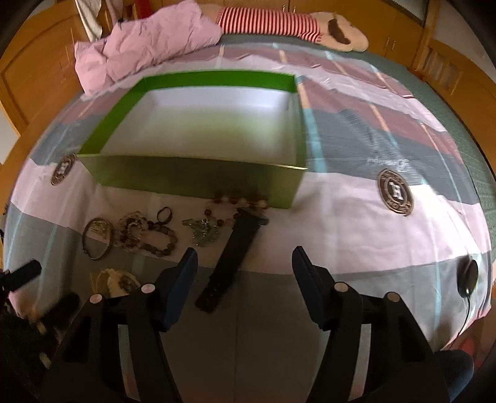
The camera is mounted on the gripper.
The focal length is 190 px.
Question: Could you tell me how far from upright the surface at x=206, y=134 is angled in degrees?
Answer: 90

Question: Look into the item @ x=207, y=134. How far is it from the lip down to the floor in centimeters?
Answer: 7.0

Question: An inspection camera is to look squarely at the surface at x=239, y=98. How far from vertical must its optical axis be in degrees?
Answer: 79

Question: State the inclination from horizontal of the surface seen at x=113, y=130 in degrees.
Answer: 88

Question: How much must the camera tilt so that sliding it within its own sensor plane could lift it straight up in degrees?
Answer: 61

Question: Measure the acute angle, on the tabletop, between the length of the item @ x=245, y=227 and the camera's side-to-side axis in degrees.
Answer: 60

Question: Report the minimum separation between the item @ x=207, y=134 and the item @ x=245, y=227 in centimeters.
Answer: 1.5

